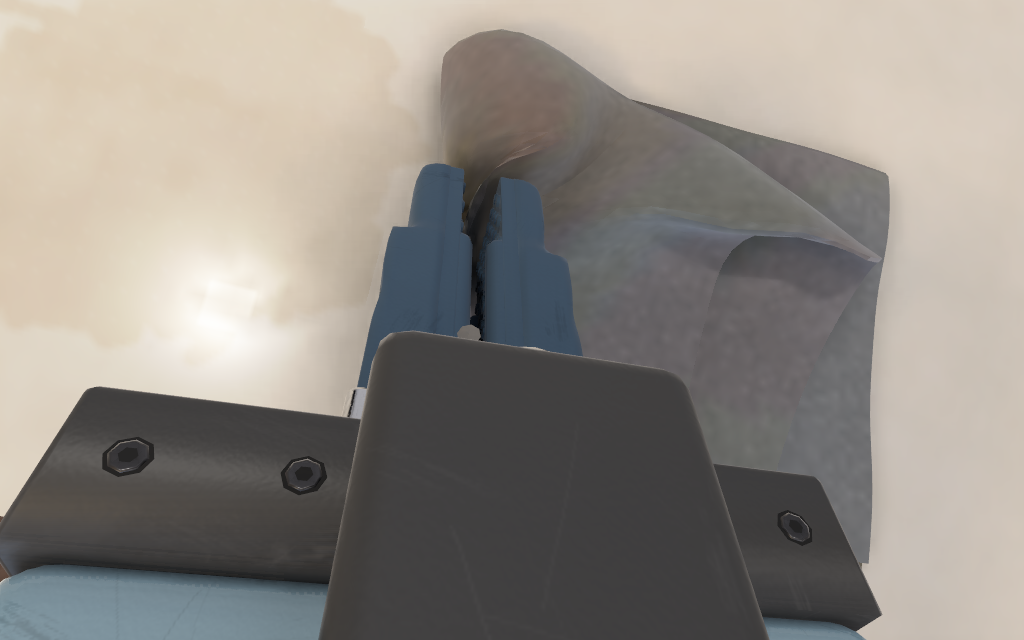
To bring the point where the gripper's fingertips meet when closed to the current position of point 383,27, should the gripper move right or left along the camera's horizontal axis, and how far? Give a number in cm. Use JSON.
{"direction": "left", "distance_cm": 2.7}

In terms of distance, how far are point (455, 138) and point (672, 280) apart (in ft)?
0.238

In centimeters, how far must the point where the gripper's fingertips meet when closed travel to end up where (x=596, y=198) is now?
3.3

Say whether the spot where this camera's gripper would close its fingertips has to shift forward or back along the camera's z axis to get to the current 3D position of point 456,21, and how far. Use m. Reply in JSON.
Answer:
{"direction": "forward", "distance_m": 0.023}

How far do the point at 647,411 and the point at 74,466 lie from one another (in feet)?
0.188

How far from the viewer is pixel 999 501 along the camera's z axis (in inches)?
7.54

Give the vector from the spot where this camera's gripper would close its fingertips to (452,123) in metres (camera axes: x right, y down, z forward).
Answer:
(-0.005, -0.025, 0.000)

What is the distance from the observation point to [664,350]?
17.1cm

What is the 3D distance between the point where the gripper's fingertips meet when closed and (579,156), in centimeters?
3.4

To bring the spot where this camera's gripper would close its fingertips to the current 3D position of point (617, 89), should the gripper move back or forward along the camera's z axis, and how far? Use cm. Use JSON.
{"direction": "forward", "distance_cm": 3.0}

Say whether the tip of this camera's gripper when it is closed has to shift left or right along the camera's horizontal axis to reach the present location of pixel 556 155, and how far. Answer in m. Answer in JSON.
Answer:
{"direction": "right", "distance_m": 0.022}

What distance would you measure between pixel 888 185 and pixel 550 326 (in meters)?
0.151

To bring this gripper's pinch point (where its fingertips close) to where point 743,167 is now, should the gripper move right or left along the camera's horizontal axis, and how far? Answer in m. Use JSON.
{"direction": "right", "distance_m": 0.071}

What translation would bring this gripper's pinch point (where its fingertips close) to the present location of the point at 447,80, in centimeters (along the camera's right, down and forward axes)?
(-0.7, -3.8, 0.7)

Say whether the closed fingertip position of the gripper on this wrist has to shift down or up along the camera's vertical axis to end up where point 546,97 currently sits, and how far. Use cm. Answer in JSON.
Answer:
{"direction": "up", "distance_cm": 2.8}

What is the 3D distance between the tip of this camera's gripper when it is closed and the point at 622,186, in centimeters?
4.1

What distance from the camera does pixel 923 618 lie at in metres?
0.180

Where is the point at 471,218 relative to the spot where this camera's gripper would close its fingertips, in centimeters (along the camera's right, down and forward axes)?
(0.1, 0.1, -0.9)

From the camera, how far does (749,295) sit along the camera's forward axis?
0.586ft

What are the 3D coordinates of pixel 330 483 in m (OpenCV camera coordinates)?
(-0.020, 0.018, 0.067)
